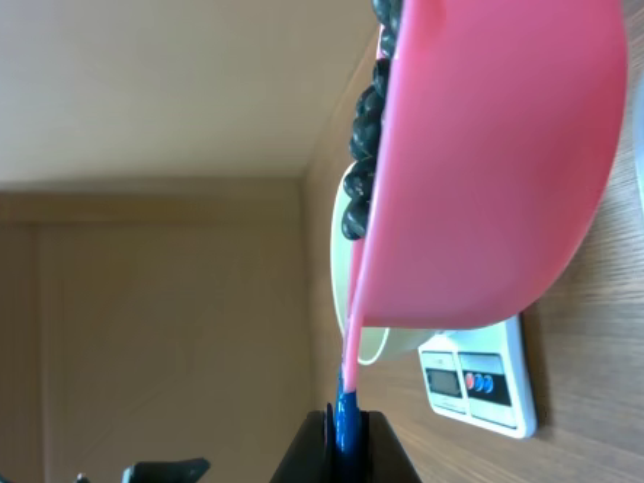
the small white square digital scale near x=474, y=368 camera distance (inches): 14.8
end effector lateral offset to the small white square digital scale near x=474, y=368 (inches; count right as positive): 3.9
